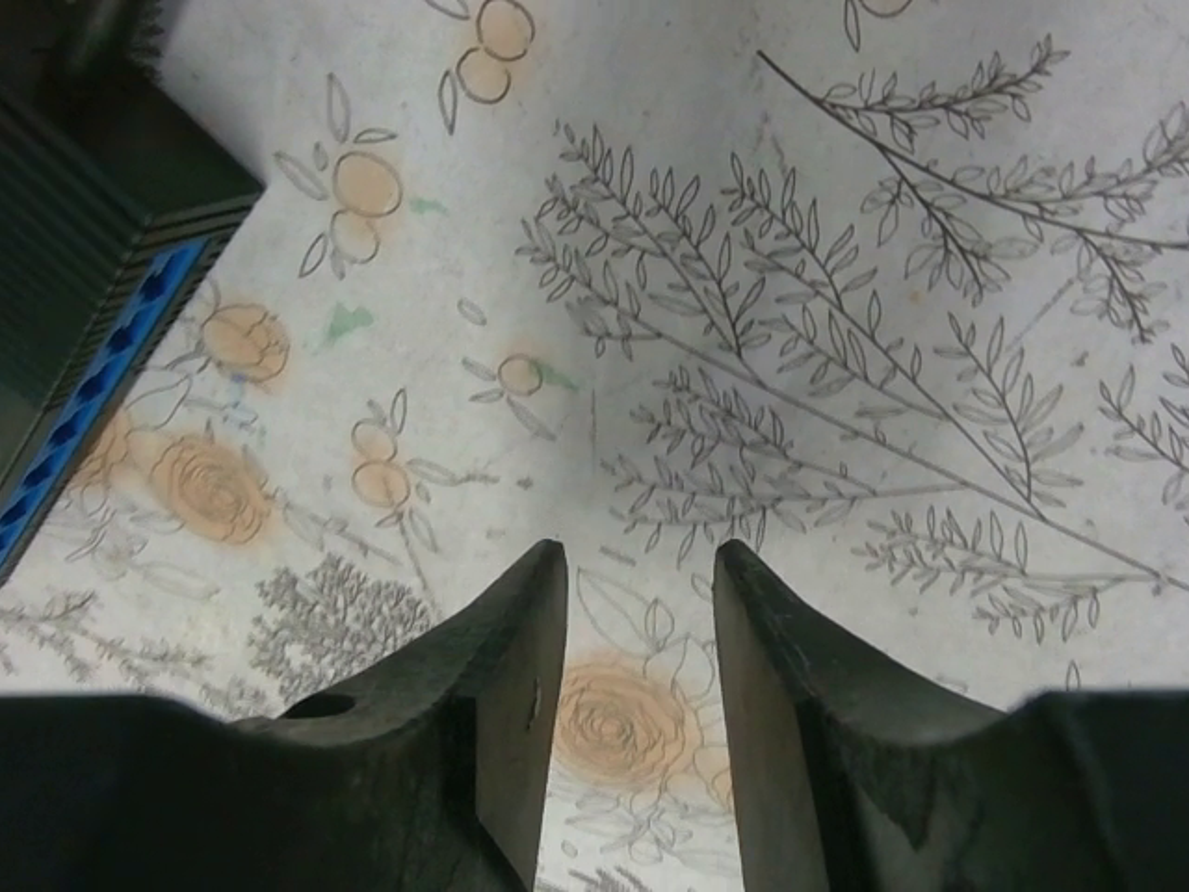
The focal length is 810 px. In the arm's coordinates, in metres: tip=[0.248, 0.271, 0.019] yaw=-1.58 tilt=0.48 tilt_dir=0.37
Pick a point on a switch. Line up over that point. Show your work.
Switch: at (6, 300)
Going straight down, the gripper lands at: (652, 517)
Error right in the picture ≈ -0.104 m
Error up in the picture ≈ 0.048 m
Picture right, in the arm's axes = (cos(yaw), sin(yaw)) = (cos(-1.58), sin(-1.58)) = (-0.009, -1.000)
Picture up, in the arm's axes = (-sin(yaw), cos(yaw)) = (1.000, -0.009)
Move = error right · picture right + error up · picture up = -0.104 · (-0.009, -1.000) + 0.048 · (1.000, -0.009) = (0.049, 0.104) m
New position = tip + move = (0.248, 0.271) + (0.049, 0.104) = (0.297, 0.375) m
Distance to move = √(0.049² + 0.104²) = 0.115 m
Lined up already (within 0.02 m)? 0.115 ≥ 0.02, so no
